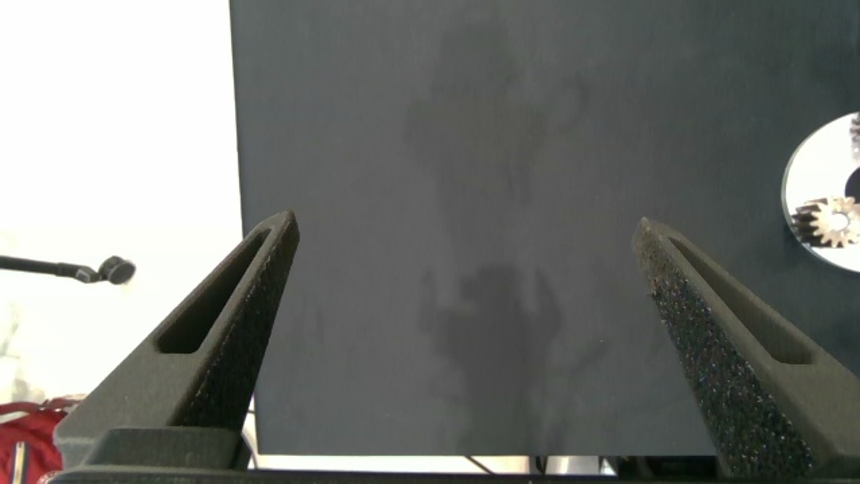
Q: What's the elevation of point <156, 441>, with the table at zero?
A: 36.8 cm
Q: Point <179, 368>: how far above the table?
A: 35.6 cm
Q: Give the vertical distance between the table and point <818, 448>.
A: 34.8 cm
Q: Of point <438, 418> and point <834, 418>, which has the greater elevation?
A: Point <834, 418>
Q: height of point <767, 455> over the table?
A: 34.0 cm
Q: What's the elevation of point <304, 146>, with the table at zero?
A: 0.0 cm
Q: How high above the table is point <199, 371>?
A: 35.5 cm
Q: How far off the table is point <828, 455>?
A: 34.9 cm
